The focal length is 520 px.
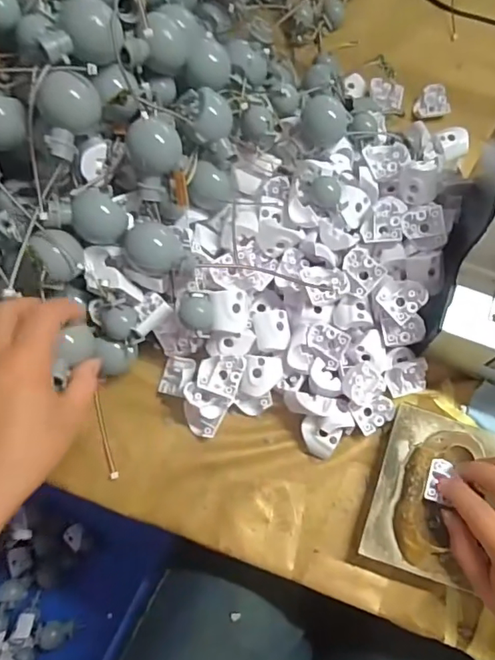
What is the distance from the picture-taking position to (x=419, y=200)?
0.41 metres

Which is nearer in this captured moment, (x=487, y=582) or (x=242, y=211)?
(x=487, y=582)

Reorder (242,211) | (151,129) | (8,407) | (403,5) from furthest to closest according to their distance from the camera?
(403,5)
(242,211)
(151,129)
(8,407)

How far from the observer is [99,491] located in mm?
405

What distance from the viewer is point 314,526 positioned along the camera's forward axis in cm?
39.1

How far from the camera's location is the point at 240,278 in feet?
1.32

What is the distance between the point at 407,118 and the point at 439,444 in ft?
1.05

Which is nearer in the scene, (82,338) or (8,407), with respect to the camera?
(8,407)

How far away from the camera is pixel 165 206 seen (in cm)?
39.6

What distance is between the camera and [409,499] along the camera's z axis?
0.36 meters

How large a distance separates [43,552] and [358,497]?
53.1 centimetres

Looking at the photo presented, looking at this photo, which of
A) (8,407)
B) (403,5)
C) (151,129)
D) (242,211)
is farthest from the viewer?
(403,5)

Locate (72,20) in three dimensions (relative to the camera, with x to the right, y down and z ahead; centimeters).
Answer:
(-10.3, -18.9, 34.9)

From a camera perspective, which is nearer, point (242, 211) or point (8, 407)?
point (8, 407)

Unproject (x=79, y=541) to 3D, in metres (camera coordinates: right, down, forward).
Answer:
(-0.223, 0.293, 0.746)

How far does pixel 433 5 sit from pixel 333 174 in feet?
0.98

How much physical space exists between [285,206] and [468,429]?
0.22 meters

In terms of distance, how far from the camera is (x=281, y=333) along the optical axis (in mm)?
404

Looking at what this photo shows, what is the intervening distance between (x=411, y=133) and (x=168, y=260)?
26.2 centimetres

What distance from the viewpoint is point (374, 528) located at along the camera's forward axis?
1.189 feet

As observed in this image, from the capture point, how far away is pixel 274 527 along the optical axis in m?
0.39

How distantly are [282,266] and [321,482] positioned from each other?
17.3 cm

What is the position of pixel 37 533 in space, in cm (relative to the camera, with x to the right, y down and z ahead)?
(-27.7, 28.0, 75.0)
